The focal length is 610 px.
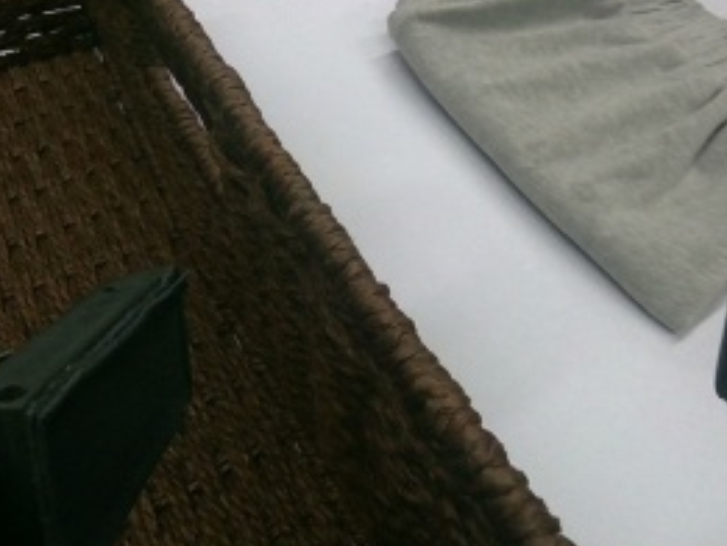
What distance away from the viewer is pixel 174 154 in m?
0.221

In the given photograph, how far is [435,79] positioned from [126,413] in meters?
0.276

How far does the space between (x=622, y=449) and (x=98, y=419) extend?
0.190 m

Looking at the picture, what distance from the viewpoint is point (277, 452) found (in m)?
0.207

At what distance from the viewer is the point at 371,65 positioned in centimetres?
34.2

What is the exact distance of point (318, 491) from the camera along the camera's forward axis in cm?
20.0

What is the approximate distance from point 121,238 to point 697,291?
24.4 cm

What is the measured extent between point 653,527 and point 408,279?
12.5cm

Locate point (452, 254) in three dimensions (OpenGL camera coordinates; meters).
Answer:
(0.039, 0.008, -0.261)

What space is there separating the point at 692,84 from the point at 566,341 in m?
0.183

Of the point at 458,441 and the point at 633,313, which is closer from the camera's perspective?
the point at 458,441

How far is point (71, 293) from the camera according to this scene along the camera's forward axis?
24.3 cm

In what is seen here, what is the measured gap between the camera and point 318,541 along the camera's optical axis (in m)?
0.191

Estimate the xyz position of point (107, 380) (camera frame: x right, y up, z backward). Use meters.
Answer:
(-0.029, -0.012, -0.072)

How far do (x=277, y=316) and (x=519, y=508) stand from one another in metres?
0.097

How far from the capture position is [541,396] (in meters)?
0.222

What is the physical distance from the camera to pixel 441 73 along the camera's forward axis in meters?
0.316

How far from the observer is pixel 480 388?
0.734 ft

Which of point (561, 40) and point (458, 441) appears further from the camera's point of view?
point (561, 40)

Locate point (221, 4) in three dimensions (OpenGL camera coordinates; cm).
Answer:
(-8.9, 16.9, -37.9)

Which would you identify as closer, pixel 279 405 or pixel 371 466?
pixel 371 466

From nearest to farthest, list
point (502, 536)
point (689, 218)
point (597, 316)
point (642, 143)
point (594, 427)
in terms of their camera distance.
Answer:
1. point (502, 536)
2. point (594, 427)
3. point (597, 316)
4. point (689, 218)
5. point (642, 143)

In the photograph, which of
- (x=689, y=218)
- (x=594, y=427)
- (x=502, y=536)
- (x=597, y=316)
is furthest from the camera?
(x=689, y=218)
